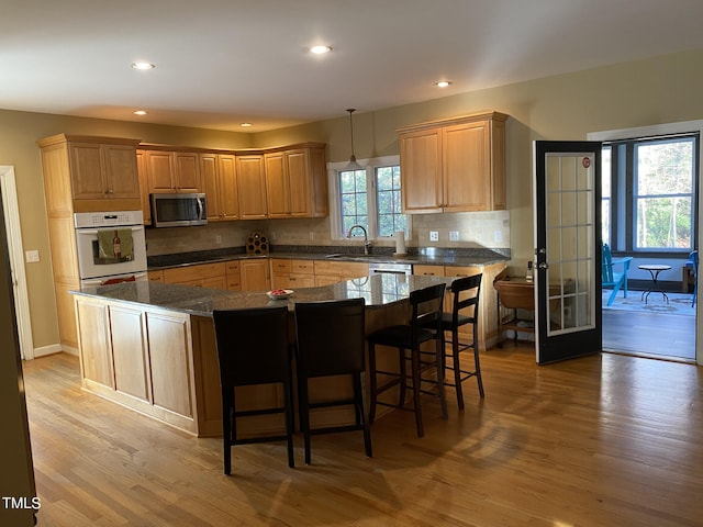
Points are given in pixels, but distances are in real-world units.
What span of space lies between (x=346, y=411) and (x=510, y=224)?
2974mm

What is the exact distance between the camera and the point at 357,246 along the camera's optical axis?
22.5 feet

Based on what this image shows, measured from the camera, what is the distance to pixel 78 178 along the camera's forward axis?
17.5ft

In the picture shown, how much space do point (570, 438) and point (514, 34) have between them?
8.88ft

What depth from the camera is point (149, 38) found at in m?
3.43

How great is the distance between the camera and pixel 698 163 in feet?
14.9

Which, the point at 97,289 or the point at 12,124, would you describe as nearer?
the point at 97,289

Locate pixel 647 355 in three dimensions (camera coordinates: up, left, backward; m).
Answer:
(-0.84, -2.70, -4.81)

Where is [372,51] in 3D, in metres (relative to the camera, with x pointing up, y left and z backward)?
(1.58, -0.16, -3.93)

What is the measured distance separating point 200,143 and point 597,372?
5.53 meters

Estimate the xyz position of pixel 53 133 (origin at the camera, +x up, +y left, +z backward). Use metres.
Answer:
(1.41, 3.23, -5.72)

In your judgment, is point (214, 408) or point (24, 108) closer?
point (214, 408)

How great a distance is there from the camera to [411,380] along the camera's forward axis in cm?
403

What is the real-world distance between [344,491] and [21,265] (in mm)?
4563

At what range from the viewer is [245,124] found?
701cm

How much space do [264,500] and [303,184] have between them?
4.77 meters

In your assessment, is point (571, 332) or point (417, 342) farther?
point (571, 332)

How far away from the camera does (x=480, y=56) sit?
4.22 meters

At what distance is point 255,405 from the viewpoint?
3369 mm

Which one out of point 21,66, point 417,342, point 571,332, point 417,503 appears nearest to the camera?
point 417,503

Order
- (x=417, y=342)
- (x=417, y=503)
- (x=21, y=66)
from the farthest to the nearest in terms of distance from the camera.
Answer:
(x=21, y=66)
(x=417, y=342)
(x=417, y=503)

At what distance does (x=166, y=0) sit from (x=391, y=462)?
111 inches

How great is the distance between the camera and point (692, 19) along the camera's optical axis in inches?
139
